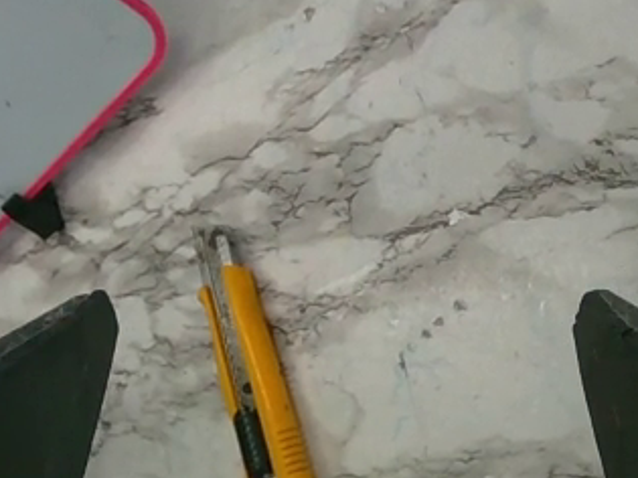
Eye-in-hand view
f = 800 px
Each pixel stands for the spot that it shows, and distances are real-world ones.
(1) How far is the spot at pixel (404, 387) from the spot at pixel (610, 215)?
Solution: approx 112 mm
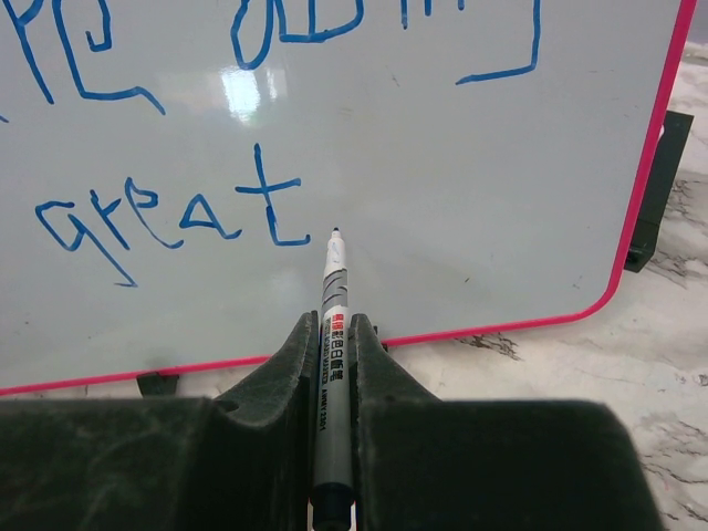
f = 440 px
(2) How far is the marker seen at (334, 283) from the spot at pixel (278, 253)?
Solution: approx 70 mm
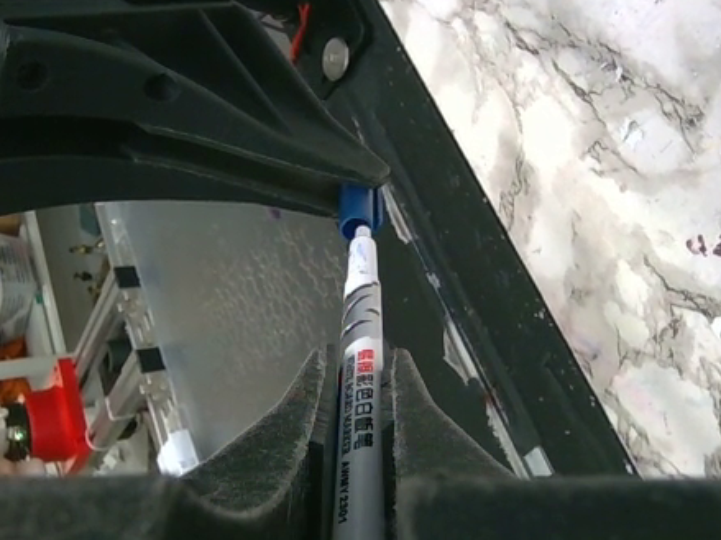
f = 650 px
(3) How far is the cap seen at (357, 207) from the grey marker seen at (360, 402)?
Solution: approx 103 mm
